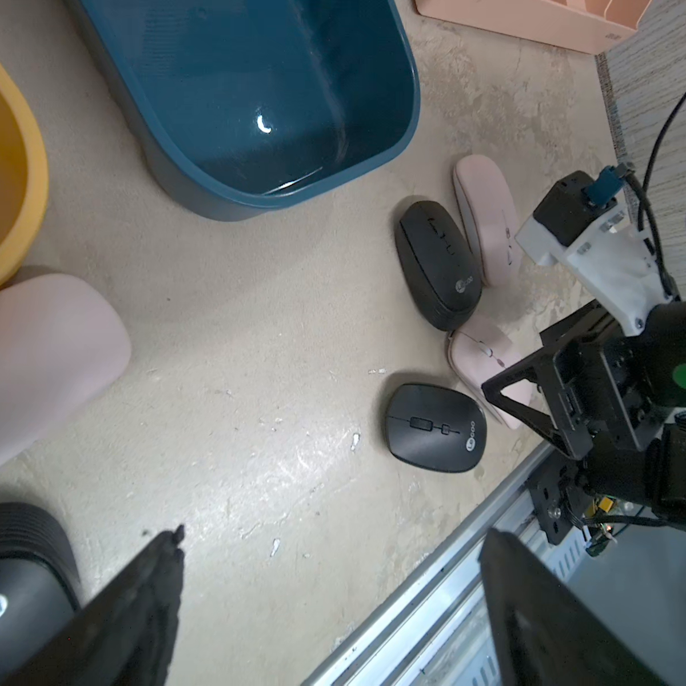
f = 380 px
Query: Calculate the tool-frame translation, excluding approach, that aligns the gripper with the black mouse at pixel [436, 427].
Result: The gripper should go 6.8 centimeters to the right and 9.5 centimeters down.
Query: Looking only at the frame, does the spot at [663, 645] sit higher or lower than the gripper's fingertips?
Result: In the frame, the spot at [663, 645] appears lower than the gripper's fingertips.
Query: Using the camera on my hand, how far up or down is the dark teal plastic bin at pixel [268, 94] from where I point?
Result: The dark teal plastic bin is 10.5 centimeters up.
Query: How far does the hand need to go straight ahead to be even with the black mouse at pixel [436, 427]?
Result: About 15.9 centimeters, forward only.
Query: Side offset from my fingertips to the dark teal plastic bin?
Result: I'd say 4.7 centimeters to the left.
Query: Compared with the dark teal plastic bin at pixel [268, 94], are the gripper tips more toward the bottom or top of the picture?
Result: The gripper tips are closer to the bottom edge than the dark teal plastic bin at pixel [268, 94].
